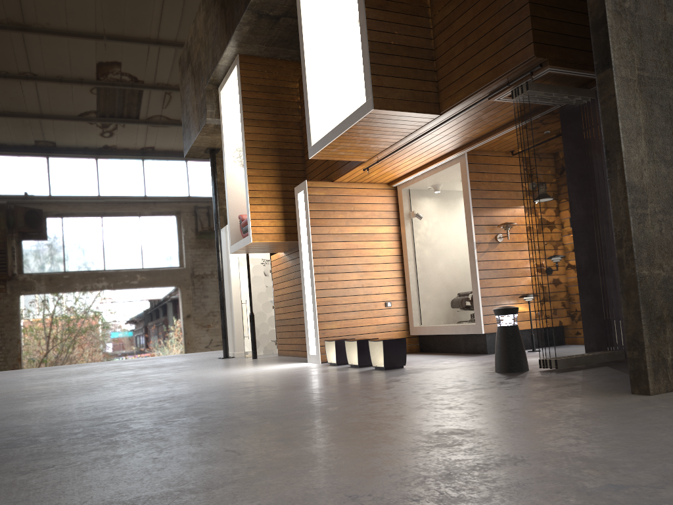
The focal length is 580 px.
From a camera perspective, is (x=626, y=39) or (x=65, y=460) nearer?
(x=65, y=460)

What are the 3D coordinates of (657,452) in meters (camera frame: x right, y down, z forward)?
(1.41, 0.75, 2.55)

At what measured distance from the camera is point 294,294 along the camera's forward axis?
39.3 feet

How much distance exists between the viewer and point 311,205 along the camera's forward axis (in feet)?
32.2

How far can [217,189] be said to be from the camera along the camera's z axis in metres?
14.2

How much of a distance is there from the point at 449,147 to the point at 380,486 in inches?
272

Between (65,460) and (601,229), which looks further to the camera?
(601,229)

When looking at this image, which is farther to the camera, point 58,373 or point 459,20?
point 58,373

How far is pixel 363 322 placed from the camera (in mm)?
10011

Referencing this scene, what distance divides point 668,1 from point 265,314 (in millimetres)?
10817

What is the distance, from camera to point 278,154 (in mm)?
10922

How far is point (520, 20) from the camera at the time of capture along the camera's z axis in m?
5.77

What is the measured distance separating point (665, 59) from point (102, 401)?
6.28m

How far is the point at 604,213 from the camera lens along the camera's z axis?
6324 millimetres

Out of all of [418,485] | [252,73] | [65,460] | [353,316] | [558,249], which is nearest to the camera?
[418,485]

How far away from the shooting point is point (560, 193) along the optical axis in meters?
6.08

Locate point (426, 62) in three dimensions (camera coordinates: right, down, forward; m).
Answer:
(1.10, -2.66, 7.06)

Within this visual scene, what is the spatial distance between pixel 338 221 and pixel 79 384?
16.4ft

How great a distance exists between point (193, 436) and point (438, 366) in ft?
13.9

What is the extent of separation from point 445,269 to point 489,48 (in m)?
4.95

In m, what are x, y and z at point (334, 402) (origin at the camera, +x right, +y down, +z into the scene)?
(-0.02, 1.02, 4.94)

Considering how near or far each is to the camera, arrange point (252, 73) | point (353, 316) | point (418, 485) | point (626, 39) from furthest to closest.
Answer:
1. point (252, 73)
2. point (353, 316)
3. point (626, 39)
4. point (418, 485)

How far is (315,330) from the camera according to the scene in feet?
32.0
